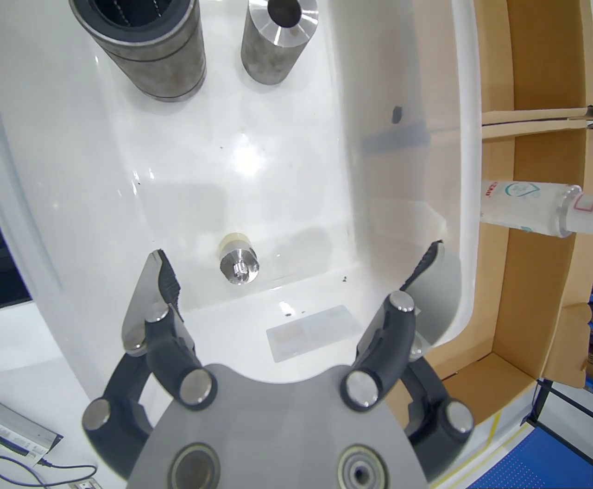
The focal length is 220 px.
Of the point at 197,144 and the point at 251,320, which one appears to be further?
the point at 251,320

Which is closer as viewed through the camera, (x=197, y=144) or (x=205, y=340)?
(x=197, y=144)

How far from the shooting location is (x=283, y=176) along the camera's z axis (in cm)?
18.0

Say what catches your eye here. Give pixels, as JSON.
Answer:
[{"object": "small metal stud", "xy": [238, 265]}]

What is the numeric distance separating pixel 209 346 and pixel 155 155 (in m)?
0.164

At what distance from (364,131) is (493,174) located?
18.5cm

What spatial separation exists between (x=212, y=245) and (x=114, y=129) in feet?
0.335

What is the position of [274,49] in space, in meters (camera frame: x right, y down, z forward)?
(-0.007, -0.101, 0.117)

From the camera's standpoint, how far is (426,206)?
0.433ft

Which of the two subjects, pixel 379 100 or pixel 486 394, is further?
pixel 486 394

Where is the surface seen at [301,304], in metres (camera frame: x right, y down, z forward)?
(0.013, 0.067, 0.212)

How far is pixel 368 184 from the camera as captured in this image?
17.9 centimetres

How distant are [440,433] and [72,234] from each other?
22.0 cm

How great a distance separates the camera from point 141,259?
165mm

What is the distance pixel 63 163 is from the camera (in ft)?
0.450

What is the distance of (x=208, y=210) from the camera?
0.561ft

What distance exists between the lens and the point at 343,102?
17.6 cm

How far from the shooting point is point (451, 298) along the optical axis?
0.085 metres
